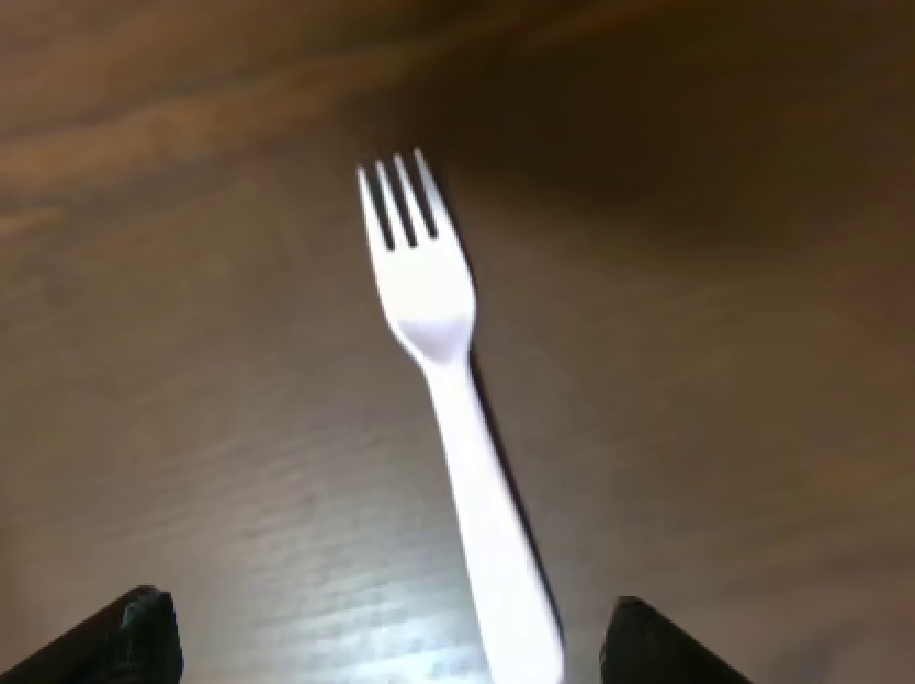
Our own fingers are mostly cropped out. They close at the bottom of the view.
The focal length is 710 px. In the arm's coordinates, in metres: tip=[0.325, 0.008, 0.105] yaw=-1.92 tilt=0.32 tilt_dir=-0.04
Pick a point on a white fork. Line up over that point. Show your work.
White fork: at (453, 417)
Spot straight below the gripper: (423, 462)
Gap right in the picture ≈ 0.009 m
Gap up in the picture ≈ 0.014 m
Picture right, in the arm's axes = (cos(yaw), sin(yaw)) = (cos(-1.92), sin(-1.92)) = (-0.342, -0.940)
Picture up, in the arm's axes = (-sin(yaw), cos(yaw)) = (0.940, -0.342)
Move = gap right * picture right + gap up * picture up = 0.009 * (-0.342, -0.940) + 0.014 * (0.940, -0.342) = (0.010, -0.013) m
Target = tip + move = (0.325, 0.008) + (0.010, -0.013) = (0.335, -0.005) m
Distance to move = sqrt(0.010^2 + (-0.013)^2) = 0.016 m
Lined up already (within 0.02 m)? 0.016 < 0.02, so yes
